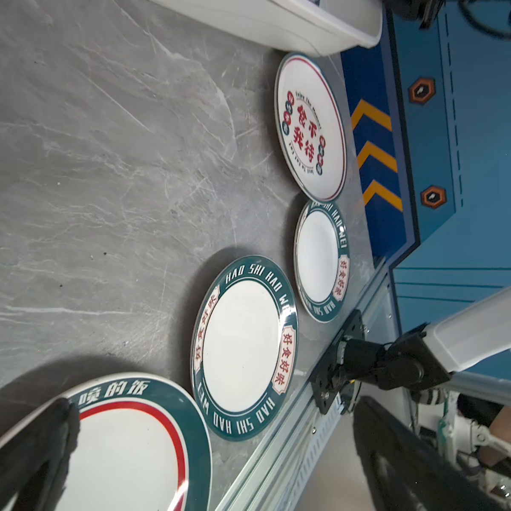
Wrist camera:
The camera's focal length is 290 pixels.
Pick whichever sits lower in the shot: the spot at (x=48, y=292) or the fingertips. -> The fingertips are lower in the shot.
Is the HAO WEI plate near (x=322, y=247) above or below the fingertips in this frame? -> The HAO WEI plate near (x=322, y=247) appears above the fingertips in the frame.
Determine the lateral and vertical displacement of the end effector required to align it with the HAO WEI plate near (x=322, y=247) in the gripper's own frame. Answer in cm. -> Shift 18 centimetres to the right and 11 centimetres down.
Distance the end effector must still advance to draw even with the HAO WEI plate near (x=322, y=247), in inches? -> Still 14 inches.
